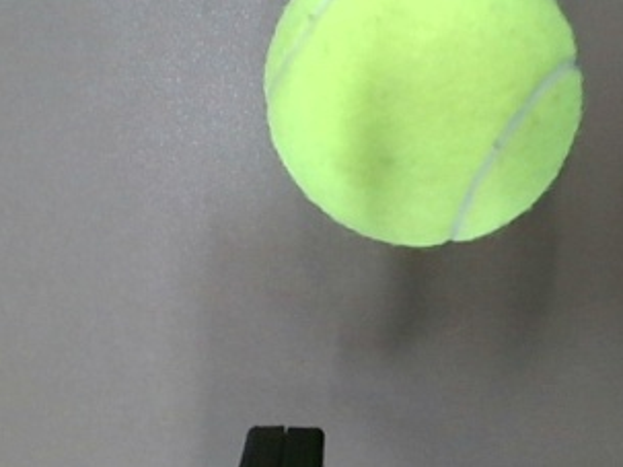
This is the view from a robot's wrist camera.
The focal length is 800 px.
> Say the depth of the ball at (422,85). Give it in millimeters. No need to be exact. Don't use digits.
One hundred forty-eight millimetres
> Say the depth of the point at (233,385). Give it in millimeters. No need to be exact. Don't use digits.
Two hundred fourteen millimetres
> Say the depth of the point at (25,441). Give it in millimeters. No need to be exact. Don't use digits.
Two hundred twenty-two millimetres
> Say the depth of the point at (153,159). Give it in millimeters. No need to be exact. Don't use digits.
Two hundred one millimetres
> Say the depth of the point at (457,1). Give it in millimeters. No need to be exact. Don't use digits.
One hundred forty-eight millimetres
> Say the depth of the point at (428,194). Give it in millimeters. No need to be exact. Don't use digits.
One hundred fifty-seven millimetres
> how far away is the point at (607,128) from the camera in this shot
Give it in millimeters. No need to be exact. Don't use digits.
One hundred ninety-two millimetres
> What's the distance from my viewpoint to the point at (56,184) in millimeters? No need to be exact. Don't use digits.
Two hundred five millimetres
